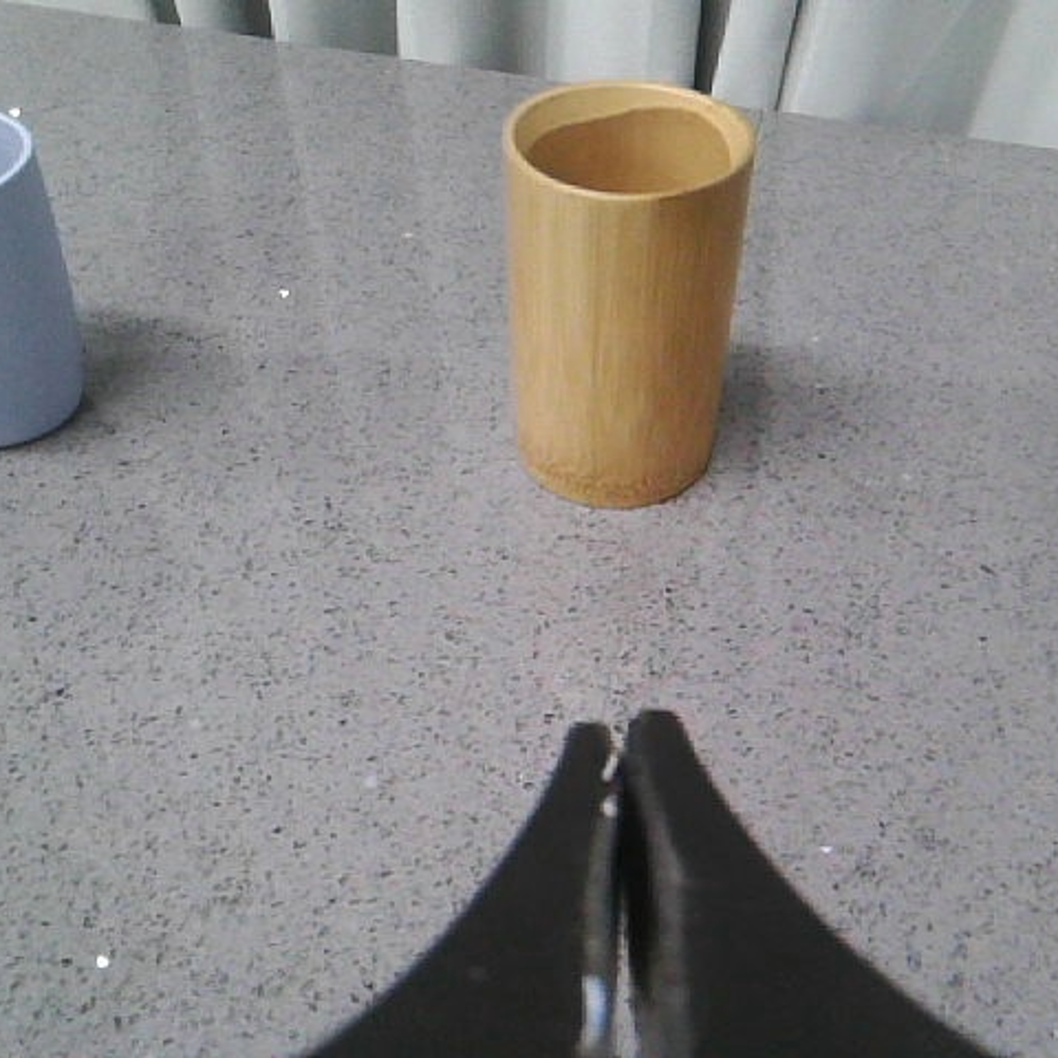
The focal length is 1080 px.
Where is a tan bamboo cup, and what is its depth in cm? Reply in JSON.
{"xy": [627, 170], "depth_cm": 38.5}
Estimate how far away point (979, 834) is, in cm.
31.7
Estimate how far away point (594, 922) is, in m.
0.078
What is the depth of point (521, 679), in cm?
34.7
